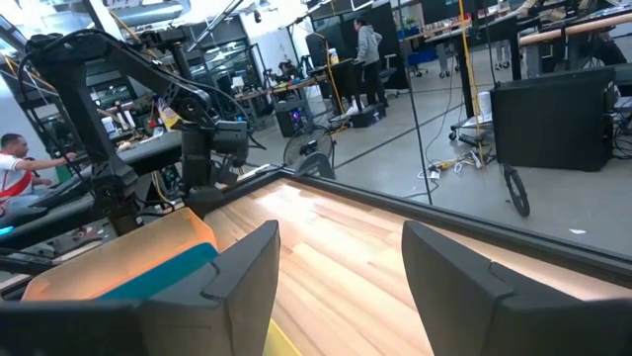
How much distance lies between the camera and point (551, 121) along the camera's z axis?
1.865 m

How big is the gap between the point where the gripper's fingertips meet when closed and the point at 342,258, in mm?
332

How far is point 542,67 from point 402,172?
1240mm

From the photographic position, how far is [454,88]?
4231 millimetres

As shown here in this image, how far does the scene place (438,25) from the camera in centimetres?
372.9

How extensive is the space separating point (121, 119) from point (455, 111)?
12.038 ft

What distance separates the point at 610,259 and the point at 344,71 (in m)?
4.341

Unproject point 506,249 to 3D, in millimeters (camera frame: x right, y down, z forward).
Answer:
(216, 78, 355)

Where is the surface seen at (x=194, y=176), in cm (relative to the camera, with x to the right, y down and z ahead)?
(-23.7, -0.7, 63.5)

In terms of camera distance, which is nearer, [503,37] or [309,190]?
[309,190]

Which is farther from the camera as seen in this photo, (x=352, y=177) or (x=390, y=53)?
(x=390, y=53)

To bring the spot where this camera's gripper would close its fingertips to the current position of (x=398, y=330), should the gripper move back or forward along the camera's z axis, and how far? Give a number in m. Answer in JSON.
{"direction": "forward", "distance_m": 0.187}

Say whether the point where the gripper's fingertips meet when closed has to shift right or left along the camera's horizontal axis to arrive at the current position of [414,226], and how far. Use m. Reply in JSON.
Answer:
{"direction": "right", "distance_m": 0.021}

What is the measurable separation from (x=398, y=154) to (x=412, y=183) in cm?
72.9

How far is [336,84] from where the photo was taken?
4.551 meters

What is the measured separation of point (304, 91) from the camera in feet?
15.755

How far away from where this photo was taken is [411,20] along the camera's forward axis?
4.244 meters

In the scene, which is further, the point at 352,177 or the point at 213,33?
the point at 213,33

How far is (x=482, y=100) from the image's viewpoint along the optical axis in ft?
8.852

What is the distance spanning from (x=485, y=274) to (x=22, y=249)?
3.872 ft

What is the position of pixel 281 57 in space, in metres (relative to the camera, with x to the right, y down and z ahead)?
(-0.494, -1.942, 5.078)

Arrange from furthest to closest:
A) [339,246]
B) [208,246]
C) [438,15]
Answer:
[438,15]
[339,246]
[208,246]

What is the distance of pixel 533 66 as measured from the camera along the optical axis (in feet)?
7.120

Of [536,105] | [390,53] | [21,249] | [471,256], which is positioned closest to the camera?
[471,256]

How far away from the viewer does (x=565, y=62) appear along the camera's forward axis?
2.243m

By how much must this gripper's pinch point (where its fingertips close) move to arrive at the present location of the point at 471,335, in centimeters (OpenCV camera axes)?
(2.4, 1.5, -4.1)

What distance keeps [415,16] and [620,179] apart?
3.388m
